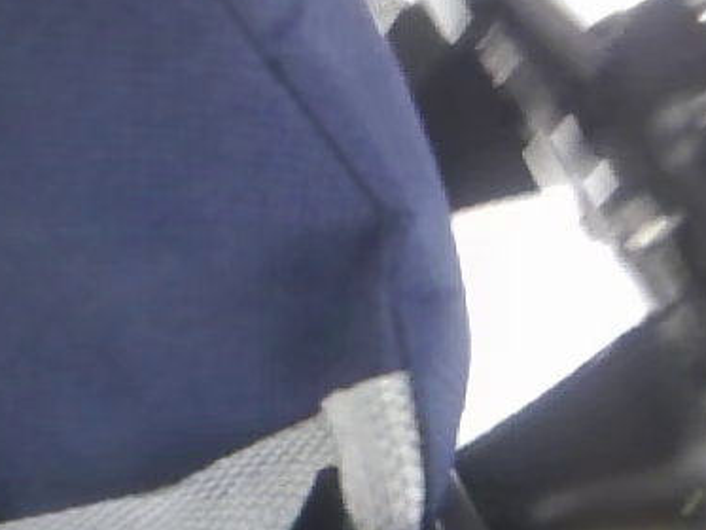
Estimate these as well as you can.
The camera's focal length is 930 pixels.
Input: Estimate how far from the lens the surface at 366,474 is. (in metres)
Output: 0.104
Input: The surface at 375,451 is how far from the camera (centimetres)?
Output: 10.4
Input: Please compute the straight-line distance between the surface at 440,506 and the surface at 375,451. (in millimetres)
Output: 9
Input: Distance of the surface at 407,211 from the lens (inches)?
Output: 4.6
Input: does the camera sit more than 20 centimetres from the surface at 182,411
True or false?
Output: false
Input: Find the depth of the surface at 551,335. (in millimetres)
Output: 450
